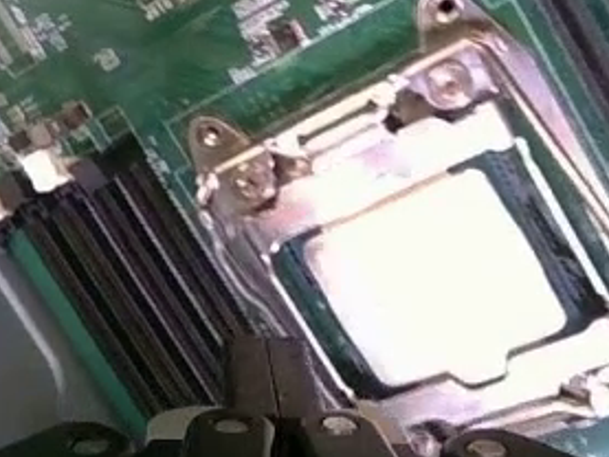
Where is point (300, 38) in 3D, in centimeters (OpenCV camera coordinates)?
(-0.1, -3.9, 17.5)

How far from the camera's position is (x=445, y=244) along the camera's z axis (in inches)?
7.06

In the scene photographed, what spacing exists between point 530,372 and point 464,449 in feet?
0.27

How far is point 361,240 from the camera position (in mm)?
183

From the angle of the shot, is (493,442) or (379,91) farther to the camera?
(379,91)

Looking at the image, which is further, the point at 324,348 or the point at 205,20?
the point at 324,348

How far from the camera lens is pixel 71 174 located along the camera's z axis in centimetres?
17.7

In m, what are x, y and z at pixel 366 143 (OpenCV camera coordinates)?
(0.012, -0.017, 0.176)

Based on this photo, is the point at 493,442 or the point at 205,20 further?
the point at 205,20

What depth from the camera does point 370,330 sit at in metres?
0.19

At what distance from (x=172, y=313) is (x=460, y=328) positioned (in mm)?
66

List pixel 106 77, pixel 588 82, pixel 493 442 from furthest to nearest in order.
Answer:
pixel 106 77 → pixel 588 82 → pixel 493 442

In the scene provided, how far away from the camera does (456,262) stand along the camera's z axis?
180 mm

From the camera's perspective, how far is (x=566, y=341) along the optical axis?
0.603 ft

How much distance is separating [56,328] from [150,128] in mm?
61

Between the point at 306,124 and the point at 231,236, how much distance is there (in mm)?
33

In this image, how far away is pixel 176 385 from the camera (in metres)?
0.21

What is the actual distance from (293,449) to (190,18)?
9.7 cm

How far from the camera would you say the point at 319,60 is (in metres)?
0.18

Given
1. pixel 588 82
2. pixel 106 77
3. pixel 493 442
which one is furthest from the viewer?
pixel 106 77

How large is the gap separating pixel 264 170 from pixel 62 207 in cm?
5.0

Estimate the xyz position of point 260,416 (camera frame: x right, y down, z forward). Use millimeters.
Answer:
(-6, 25, 119)

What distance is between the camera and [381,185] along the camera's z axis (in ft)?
0.58
